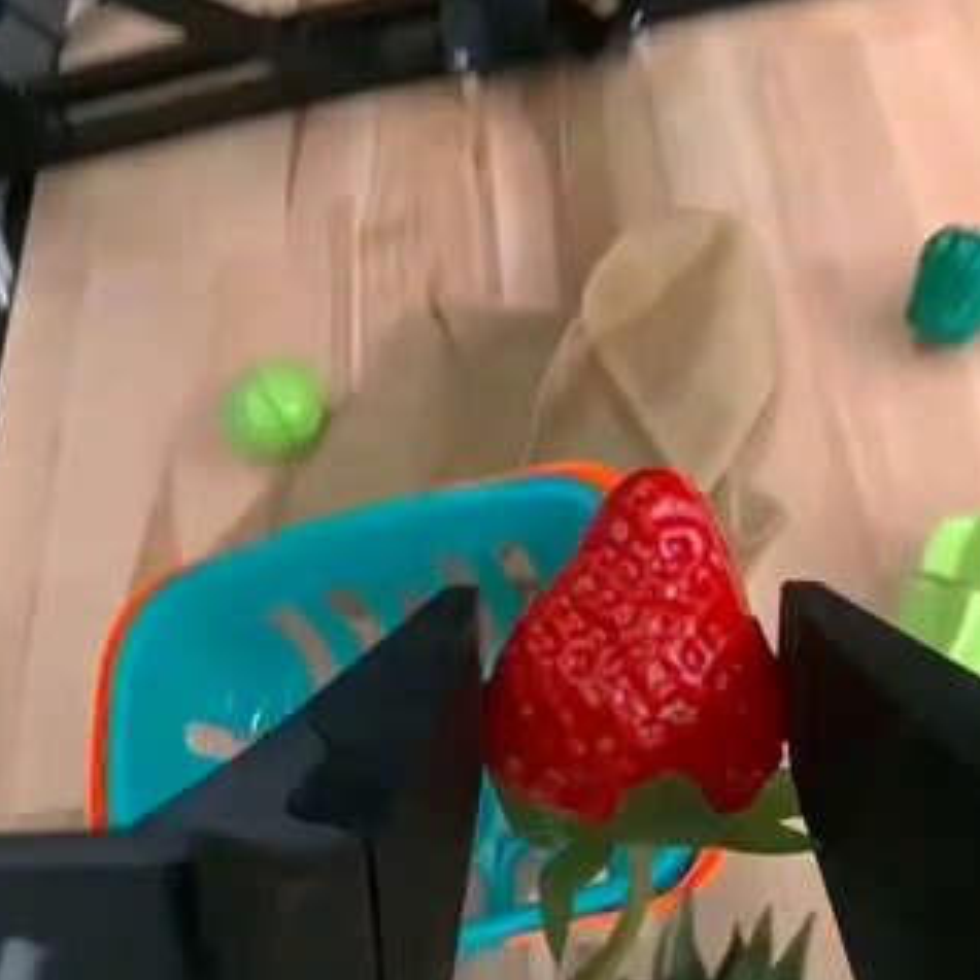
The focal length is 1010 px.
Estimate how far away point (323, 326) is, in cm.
56.6
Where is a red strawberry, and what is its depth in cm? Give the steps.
Location: (635, 687)
Edge pixels: (617, 488), (637, 784)
Size in the image = √((637 - 617)² + (784 - 488)²) = 297 px
True size ≈ 3.0 cm
Depth = focal length × true size / size in the image = 1010 × 3.0 / 297 = 10.2 cm
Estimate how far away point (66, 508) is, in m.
0.550
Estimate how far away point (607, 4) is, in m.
0.599
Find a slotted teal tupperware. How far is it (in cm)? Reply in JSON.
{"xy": [258, 622], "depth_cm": 42.7}
